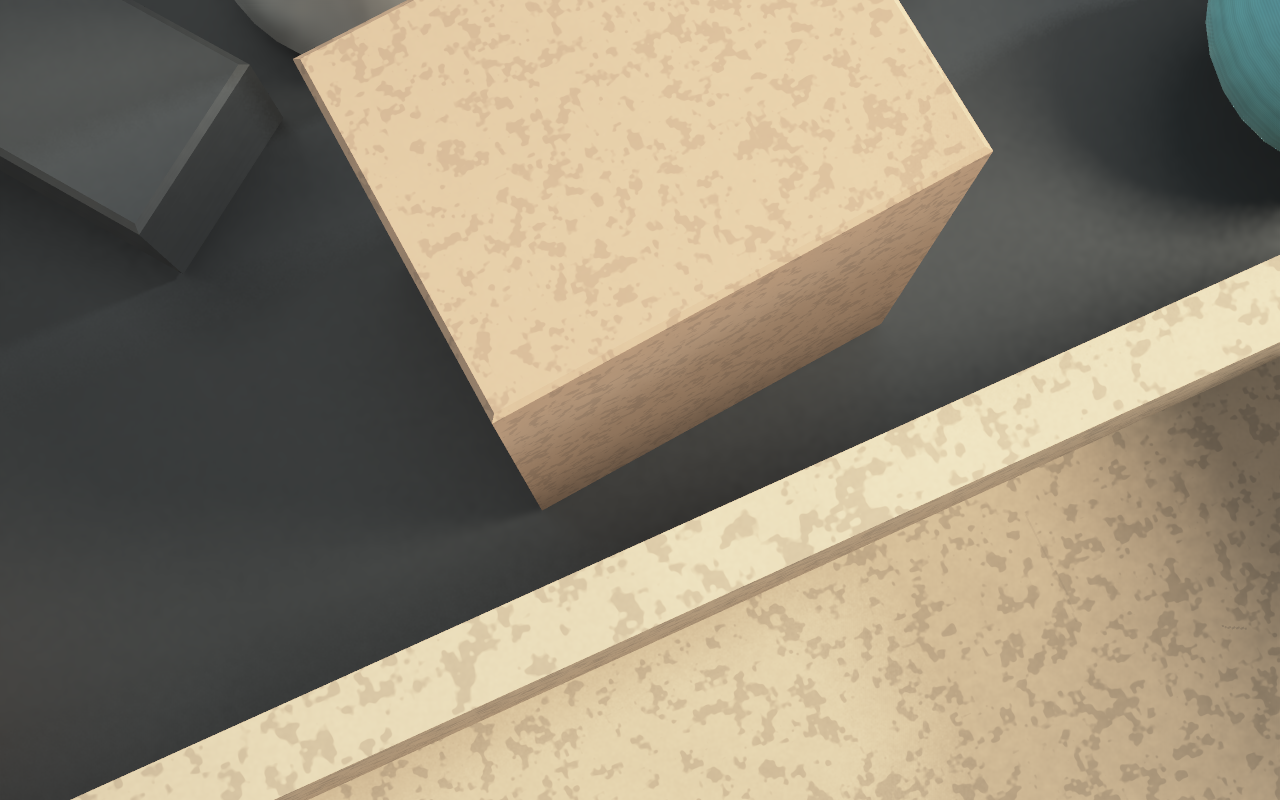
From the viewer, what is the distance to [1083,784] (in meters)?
0.258

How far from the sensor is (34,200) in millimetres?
281

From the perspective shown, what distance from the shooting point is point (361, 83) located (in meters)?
0.188

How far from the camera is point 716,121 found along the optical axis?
187 millimetres

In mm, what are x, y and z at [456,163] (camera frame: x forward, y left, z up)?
(186, 22, 28)

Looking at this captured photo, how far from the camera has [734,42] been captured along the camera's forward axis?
0.618 ft

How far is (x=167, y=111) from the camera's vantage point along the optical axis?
255mm

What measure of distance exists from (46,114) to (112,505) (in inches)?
2.64

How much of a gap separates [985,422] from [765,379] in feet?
0.234

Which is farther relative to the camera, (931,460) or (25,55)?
(25,55)

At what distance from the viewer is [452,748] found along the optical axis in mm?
260

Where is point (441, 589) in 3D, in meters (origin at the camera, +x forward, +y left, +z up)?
(0.268, 0.034, -0.033)

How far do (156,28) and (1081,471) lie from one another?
0.568ft

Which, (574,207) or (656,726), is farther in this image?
(656,726)

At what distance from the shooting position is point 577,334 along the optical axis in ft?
0.597

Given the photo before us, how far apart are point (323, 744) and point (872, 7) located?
112 millimetres
